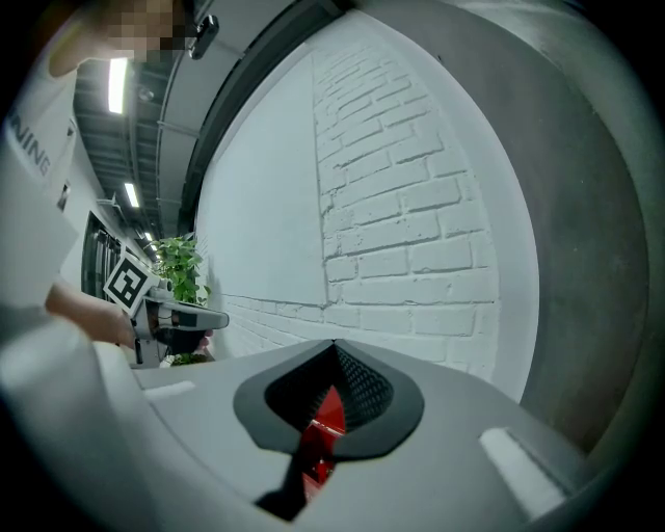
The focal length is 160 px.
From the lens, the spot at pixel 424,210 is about 28cm away.
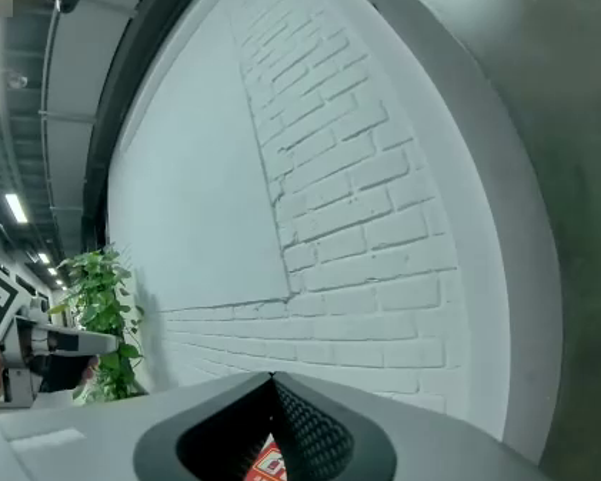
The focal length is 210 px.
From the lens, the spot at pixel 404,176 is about 40cm away.
